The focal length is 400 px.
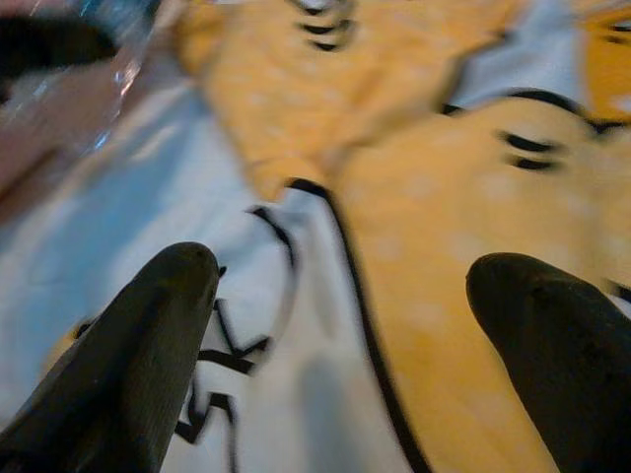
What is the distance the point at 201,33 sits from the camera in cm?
35.6

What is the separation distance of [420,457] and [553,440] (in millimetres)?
57

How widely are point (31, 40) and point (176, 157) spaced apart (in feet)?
0.38

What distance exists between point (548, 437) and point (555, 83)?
141 mm

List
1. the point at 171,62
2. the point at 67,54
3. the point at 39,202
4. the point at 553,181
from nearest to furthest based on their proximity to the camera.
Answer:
the point at 553,181
the point at 67,54
the point at 39,202
the point at 171,62

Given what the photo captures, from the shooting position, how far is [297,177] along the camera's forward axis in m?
0.19

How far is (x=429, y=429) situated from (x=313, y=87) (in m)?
0.23

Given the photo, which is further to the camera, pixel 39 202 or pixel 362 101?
pixel 39 202

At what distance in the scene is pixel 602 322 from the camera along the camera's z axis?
6.5cm

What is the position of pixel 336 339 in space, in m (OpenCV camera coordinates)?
(0.008, 0.038, 0.147)

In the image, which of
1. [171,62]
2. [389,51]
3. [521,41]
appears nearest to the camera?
[521,41]

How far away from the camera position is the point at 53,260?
265 mm

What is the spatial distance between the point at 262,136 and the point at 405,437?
0.648 ft

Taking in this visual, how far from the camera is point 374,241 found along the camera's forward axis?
0.506 feet

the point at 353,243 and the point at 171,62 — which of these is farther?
the point at 171,62

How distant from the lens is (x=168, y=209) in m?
0.27

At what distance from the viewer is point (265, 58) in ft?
0.95

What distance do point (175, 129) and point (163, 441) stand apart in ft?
0.92

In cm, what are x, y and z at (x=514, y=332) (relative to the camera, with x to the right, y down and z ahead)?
(4.2, 2.0, 8.4)

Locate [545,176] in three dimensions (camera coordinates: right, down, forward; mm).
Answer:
(82, -21, 141)

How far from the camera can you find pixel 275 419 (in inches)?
5.95

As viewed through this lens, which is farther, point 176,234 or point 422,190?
point 176,234

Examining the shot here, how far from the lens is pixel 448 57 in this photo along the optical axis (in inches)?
7.11
